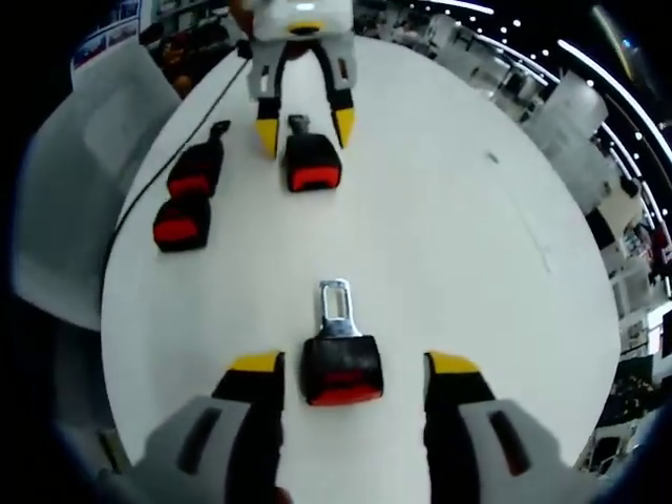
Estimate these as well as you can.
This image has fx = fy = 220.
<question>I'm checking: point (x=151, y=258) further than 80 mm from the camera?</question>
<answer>yep</answer>
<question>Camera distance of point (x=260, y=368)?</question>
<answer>About 84 mm from the camera.</answer>
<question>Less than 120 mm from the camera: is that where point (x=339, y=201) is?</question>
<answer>nope</answer>
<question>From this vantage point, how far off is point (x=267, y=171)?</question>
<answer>That's 214 mm.</answer>
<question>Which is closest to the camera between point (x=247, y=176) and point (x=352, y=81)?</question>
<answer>I'd say point (x=352, y=81).</answer>
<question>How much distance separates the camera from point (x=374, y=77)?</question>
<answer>It's about 435 mm away.</answer>
